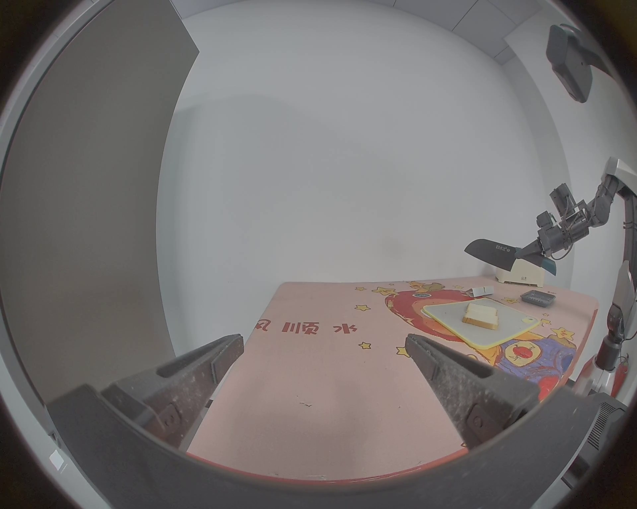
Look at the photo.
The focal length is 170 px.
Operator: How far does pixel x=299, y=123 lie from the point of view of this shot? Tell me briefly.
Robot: About 57.9 centimetres.
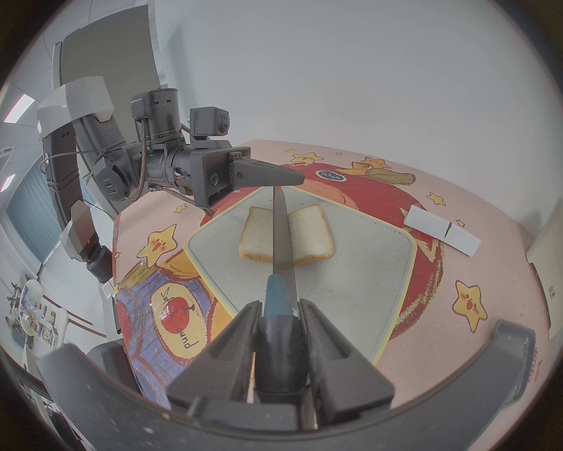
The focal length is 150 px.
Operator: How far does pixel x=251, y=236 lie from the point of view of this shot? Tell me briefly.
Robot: About 17.5 centimetres.
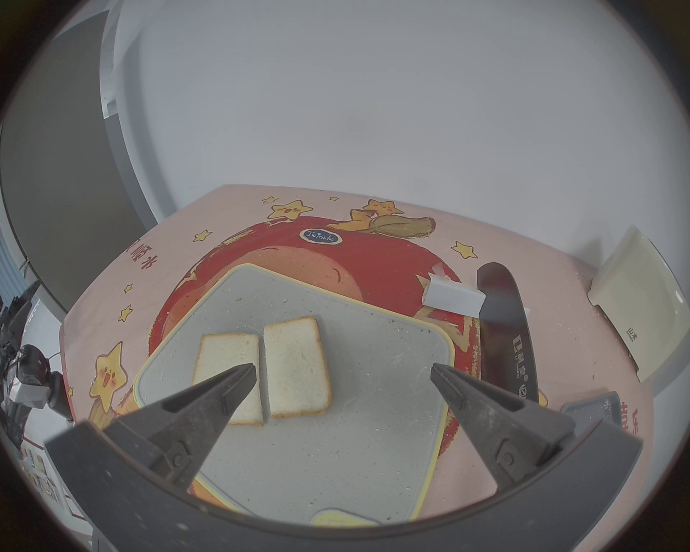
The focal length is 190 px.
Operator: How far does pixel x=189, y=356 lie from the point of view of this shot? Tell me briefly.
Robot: About 13.4 centimetres.
